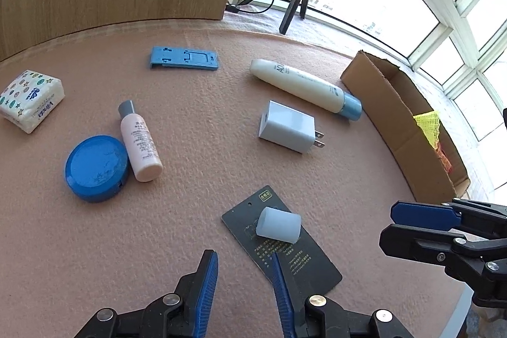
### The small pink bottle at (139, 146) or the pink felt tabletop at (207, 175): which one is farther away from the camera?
The pink felt tabletop is further away.

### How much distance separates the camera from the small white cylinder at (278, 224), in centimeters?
Its depth is about 15.3 centimeters.

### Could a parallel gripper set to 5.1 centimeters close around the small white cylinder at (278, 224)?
Yes.

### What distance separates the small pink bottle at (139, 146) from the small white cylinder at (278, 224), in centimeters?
I get 11.0 centimeters.

